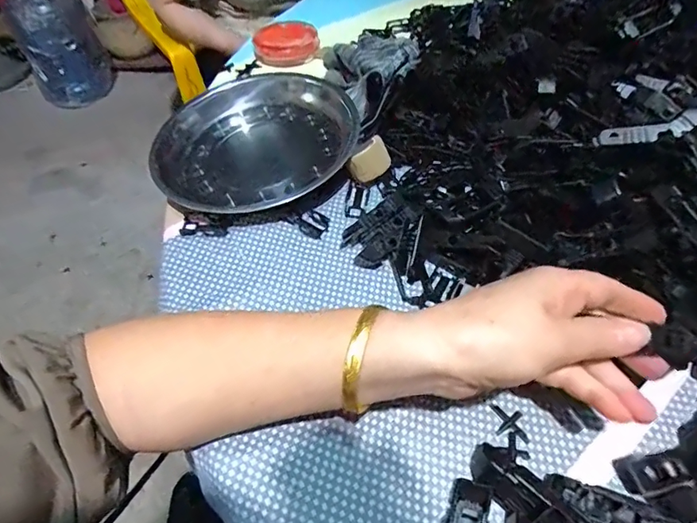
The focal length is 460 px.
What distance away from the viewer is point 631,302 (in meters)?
0.242

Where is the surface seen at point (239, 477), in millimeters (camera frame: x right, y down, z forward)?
(-63, 124, 265)

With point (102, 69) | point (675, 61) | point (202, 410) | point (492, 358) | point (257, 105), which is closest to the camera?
point (492, 358)

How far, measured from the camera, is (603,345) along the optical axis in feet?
0.705

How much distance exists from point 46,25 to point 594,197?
98.80 inches

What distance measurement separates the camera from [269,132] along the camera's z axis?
18.51 inches

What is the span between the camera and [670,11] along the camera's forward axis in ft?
1.274

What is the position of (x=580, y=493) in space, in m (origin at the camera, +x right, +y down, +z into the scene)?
(0.127, 0.127, 0.252)

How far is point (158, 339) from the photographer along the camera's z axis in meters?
0.263

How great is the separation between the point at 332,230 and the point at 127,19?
233.4 cm

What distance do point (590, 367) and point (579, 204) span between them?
4.69 inches

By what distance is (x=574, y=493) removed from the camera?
253 mm

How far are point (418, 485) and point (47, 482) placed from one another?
188 mm

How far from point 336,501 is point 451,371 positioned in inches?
4.28

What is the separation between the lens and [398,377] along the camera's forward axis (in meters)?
0.221

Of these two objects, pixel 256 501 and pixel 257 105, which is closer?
pixel 256 501

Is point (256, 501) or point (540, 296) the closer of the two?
point (540, 296)

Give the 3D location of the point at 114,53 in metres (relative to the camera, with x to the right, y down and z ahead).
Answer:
(-1.122, -0.999, 2.215)

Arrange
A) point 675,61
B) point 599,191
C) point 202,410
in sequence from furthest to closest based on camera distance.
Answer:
point 675,61 → point 599,191 → point 202,410

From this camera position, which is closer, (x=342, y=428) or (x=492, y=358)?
(x=492, y=358)

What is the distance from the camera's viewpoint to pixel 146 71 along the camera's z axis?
2.340m

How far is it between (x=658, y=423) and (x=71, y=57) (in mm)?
2541

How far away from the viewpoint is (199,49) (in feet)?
3.814
